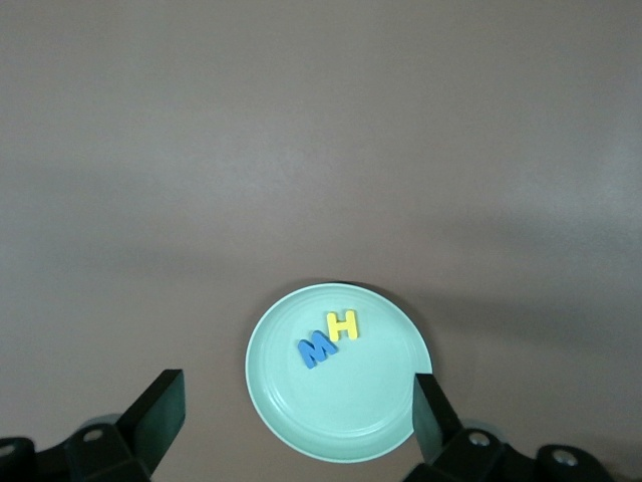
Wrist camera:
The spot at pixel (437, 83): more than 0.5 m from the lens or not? nope
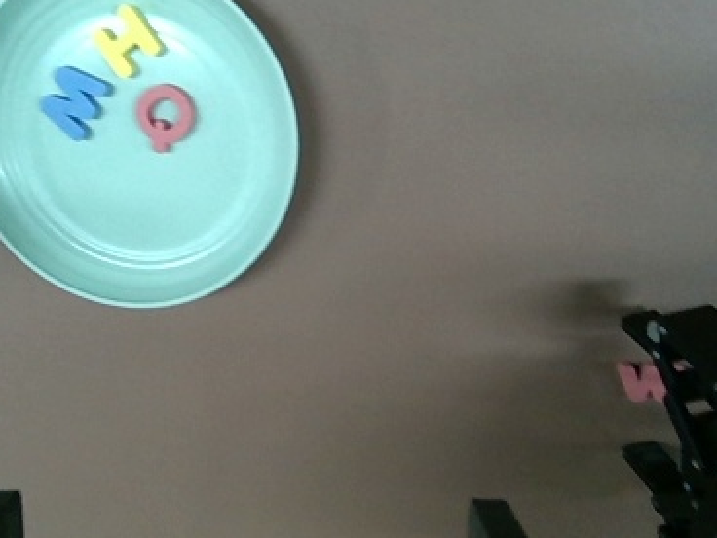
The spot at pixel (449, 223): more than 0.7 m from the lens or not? nope
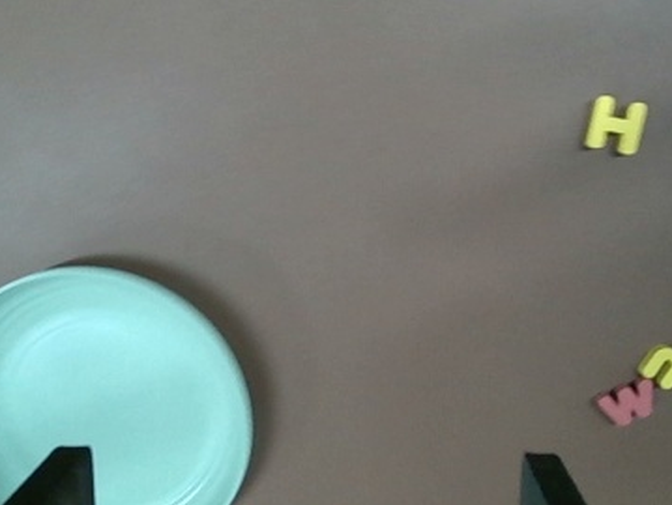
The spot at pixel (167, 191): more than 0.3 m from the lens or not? yep
